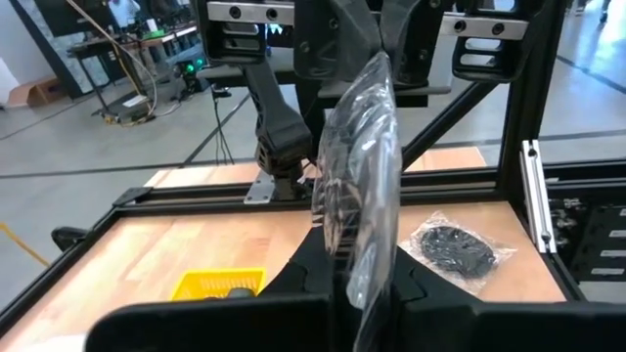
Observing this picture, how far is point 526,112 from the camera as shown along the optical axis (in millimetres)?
409

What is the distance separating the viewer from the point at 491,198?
0.49 m

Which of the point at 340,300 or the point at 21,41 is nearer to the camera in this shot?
the point at 340,300

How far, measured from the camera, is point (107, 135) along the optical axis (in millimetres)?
3814

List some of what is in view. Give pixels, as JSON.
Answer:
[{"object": "clear plastic bag", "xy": [361, 167]}]

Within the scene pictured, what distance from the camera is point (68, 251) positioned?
54.8cm

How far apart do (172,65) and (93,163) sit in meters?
2.12

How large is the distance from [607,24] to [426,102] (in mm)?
4708

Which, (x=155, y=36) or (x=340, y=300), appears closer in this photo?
(x=340, y=300)

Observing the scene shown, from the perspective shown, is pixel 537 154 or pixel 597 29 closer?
pixel 537 154

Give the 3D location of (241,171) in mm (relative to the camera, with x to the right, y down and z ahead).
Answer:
(-166, -18, 710)

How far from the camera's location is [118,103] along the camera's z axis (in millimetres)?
4415

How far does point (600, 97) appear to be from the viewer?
241.1 centimetres

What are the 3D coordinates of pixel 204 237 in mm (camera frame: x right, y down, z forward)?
(-192, 100, 548)

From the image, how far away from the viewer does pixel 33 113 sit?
203.73 inches

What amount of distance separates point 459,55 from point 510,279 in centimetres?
30.8

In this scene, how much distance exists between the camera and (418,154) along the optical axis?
0.47 meters

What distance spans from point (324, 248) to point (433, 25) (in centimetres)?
13.2
